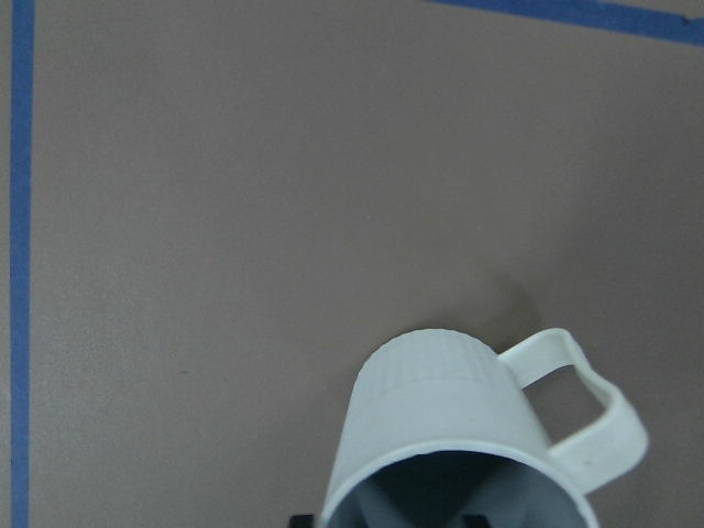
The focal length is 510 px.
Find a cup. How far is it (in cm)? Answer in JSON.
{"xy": [451, 435], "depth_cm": 15.1}
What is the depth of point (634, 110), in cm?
22.0
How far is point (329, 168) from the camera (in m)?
0.233
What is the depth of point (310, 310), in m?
0.248
